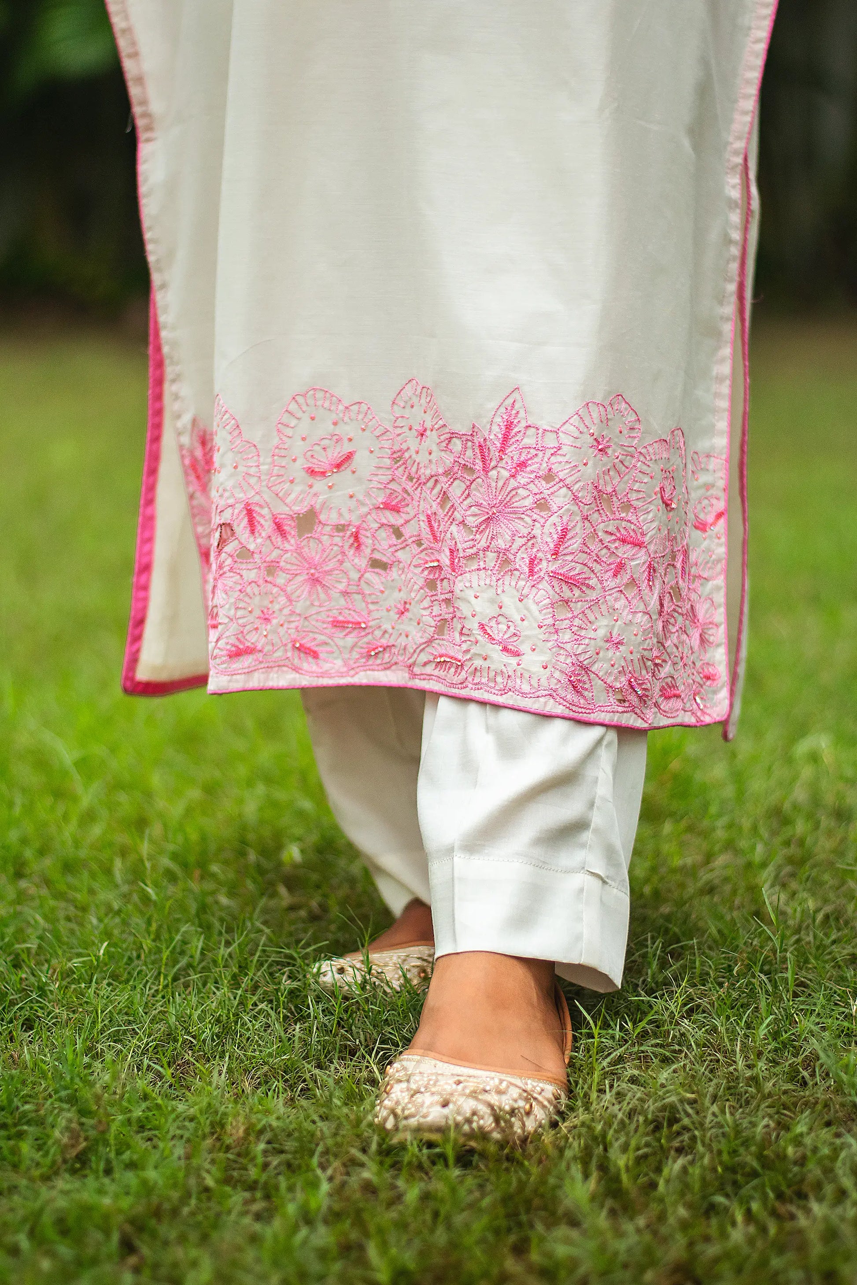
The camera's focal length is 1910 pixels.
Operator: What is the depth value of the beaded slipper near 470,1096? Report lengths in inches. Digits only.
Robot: 47.7
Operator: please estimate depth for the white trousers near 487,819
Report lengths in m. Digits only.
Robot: 1.266
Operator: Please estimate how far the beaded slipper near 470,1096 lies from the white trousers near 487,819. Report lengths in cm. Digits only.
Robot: 18.0
